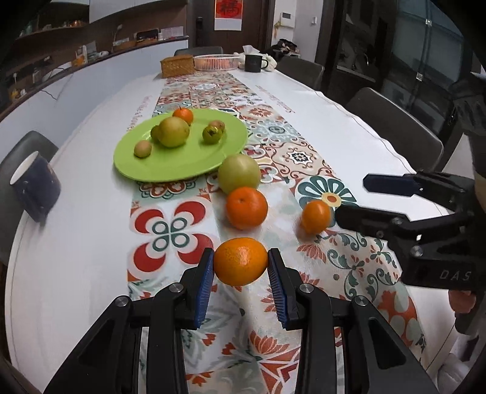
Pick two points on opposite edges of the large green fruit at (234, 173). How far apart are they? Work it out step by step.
True size ≈ 4.7 cm
Endpoints: (217, 177), (259, 168)
Size in pixels = √((259 − 217)² + (177 − 168)²) = 43 px
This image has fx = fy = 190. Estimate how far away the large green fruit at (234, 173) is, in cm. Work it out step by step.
Distance = focal length × true size ÷ size in pixels = 190 × 4.7 ÷ 43 = 20.8 cm
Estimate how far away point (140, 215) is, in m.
0.195
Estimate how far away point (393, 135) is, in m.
0.382
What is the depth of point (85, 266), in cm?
14.5
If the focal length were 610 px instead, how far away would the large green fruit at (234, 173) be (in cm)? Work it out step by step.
Distance = focal length × true size ÷ size in pixels = 610 × 4.7 ÷ 43 = 66.7 cm
